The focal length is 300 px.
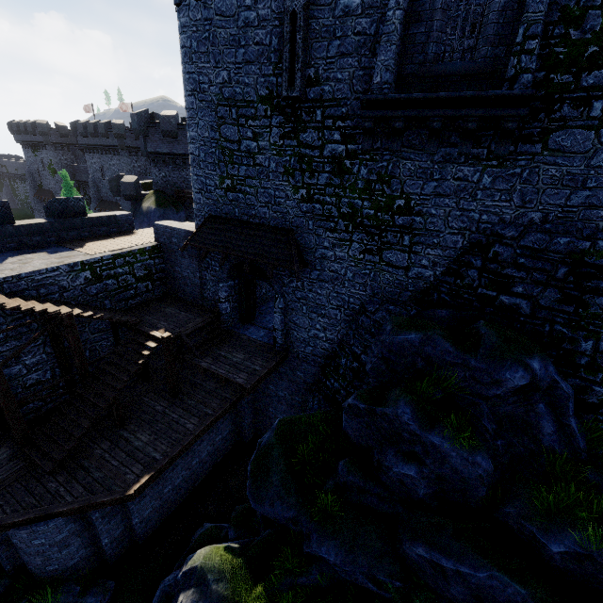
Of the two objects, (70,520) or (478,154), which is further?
(70,520)

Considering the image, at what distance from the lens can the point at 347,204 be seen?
10352 mm

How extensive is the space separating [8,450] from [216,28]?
16860 mm

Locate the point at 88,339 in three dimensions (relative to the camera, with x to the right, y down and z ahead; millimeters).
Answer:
(-9578, 1713, 13531)

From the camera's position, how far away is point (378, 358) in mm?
9211

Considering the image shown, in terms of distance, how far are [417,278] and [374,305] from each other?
5.77 feet

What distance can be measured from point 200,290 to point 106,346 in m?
5.02

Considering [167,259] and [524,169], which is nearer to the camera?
[524,169]

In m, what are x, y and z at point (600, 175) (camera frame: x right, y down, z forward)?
(7.12, -2.99, 7.17)

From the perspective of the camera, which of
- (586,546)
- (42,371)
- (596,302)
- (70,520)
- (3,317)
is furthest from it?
(42,371)

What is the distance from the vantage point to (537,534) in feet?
21.6

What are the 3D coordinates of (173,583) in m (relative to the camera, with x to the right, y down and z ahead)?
(-4.09, 9.04, 9.66)

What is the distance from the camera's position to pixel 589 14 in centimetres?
644

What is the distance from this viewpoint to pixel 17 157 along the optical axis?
230 feet

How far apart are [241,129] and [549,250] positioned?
10673mm

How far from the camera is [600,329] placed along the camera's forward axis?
767 cm

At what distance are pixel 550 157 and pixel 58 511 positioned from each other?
17.1 meters

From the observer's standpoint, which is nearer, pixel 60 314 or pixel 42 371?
pixel 60 314

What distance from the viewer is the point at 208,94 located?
11484mm

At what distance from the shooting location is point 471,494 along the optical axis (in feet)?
24.7

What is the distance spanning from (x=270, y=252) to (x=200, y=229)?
3.93m

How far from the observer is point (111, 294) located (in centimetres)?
1396

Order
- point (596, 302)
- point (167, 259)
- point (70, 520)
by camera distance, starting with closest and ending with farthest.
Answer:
point (596, 302), point (70, 520), point (167, 259)
